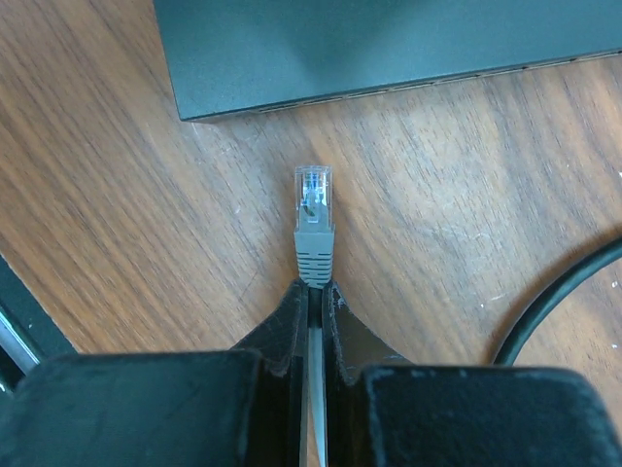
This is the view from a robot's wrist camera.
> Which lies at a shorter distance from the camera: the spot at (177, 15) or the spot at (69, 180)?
spot at (177, 15)
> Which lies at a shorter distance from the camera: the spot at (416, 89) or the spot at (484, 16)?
spot at (484, 16)
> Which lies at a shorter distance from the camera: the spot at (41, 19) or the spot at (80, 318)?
spot at (41, 19)
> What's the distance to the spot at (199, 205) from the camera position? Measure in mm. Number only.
146
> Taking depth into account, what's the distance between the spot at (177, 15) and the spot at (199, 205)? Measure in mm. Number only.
64
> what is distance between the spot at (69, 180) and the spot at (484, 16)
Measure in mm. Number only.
152
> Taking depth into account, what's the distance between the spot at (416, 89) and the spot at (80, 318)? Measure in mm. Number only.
163
